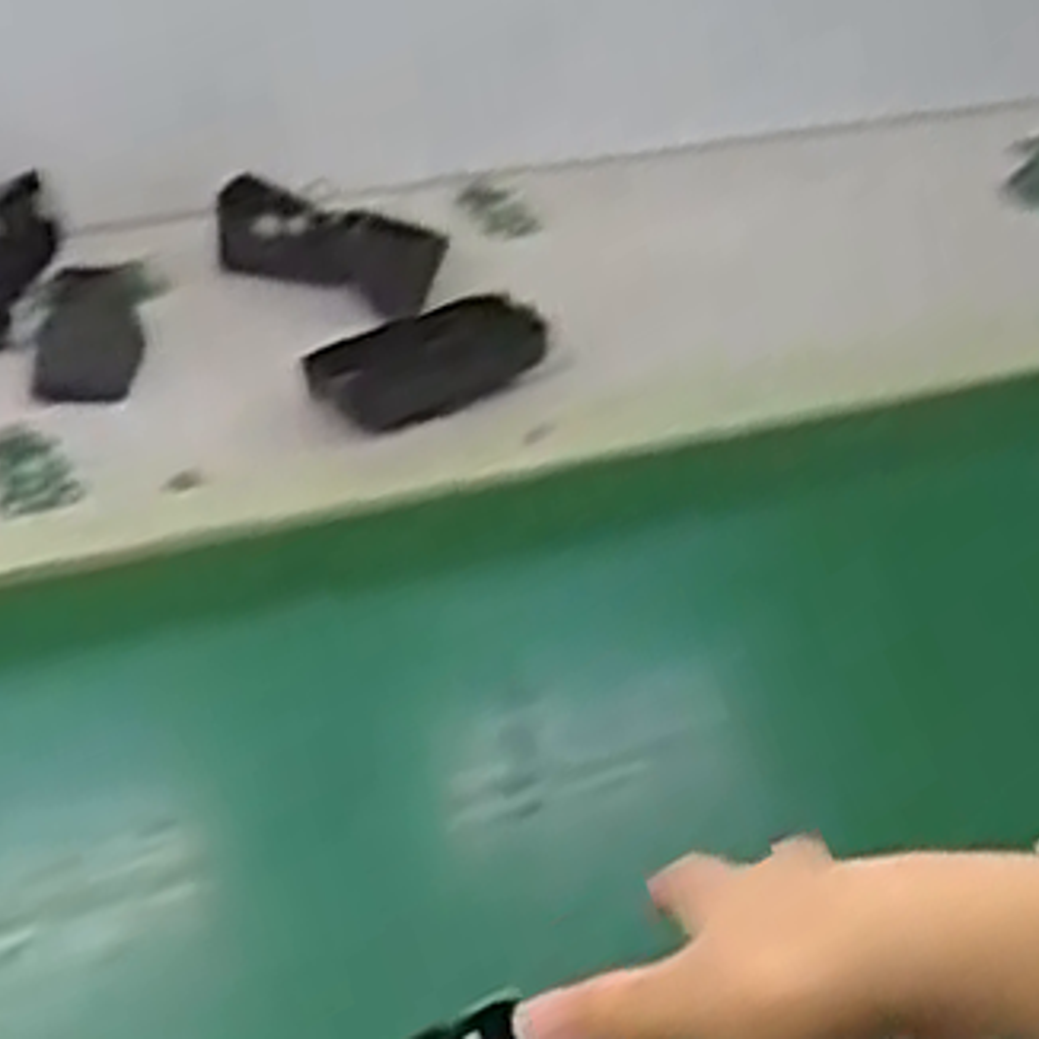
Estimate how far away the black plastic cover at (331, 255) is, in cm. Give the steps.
Endpoints: (215, 215), (434, 281)
Real span ~ 11.1 cm
Apparent span = sqrt((434 - 215)**2 + (281 - 215)**2) = 229 px
Focal length ~ 1930 px
Distance from the camera = focal length * real span / apparent span = 1930 * 11.1 / 229 = 93.6 cm
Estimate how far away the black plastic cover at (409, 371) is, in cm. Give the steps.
Endpoints: (315, 398), (547, 325)
Real span ~ 10.9 cm
Apparent span = sqrt((547 - 315)**2 + (398 - 325)**2) = 243 px
Distance from the camera = focal length * real span / apparent span = 1930 * 10.9 / 243 = 86.6 cm
